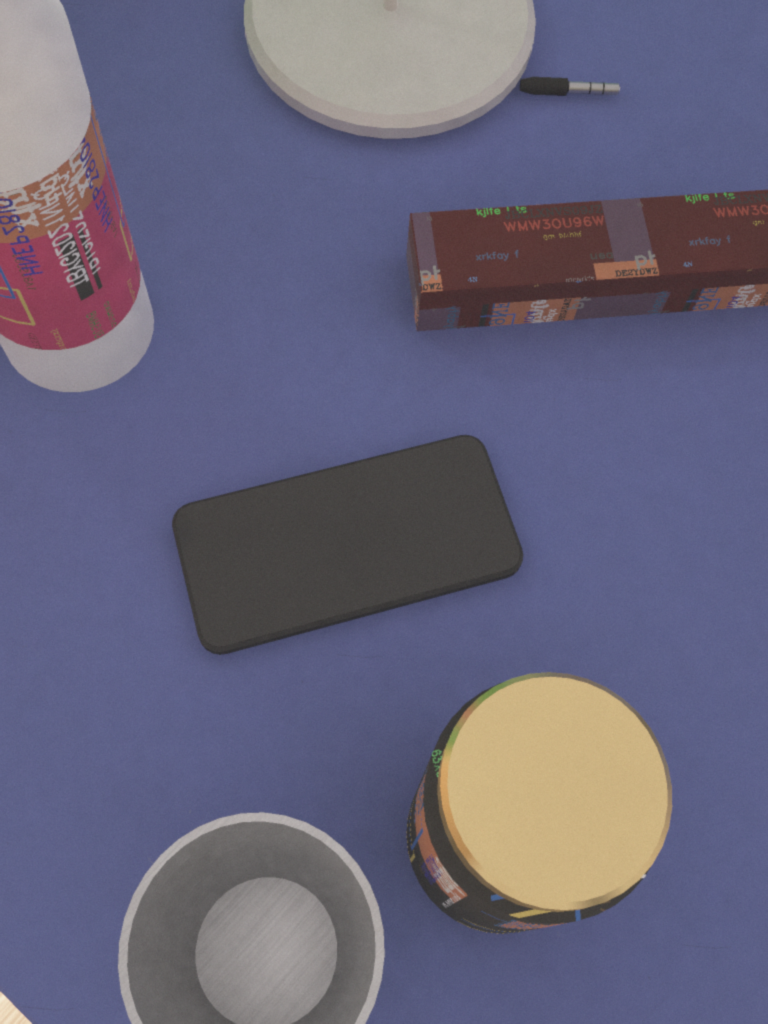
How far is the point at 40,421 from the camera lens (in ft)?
1.749

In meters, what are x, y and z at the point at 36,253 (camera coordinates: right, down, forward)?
(-0.139, -0.103, 0.438)

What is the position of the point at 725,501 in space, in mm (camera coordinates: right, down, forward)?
(165, -5, 529)

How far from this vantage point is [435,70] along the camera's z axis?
1.981ft

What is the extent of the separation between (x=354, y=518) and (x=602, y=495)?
12.1cm

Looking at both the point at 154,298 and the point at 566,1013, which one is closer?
the point at 566,1013

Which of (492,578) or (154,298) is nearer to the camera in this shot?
(492,578)

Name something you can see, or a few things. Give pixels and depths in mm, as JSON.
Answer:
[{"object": "phone", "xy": [344, 543], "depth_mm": 505}, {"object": "plug", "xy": [565, 87], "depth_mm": 615}]

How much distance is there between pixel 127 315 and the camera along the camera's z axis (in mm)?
513

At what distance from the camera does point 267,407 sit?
1.772 feet

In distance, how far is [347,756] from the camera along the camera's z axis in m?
0.476

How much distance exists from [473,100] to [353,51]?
7.3 centimetres

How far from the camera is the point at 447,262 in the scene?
0.533m

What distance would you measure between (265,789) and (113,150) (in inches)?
13.98

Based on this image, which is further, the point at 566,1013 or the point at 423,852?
the point at 566,1013

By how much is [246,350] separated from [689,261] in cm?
22.4

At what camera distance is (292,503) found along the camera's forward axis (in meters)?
0.512

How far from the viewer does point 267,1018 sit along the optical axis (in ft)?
1.417
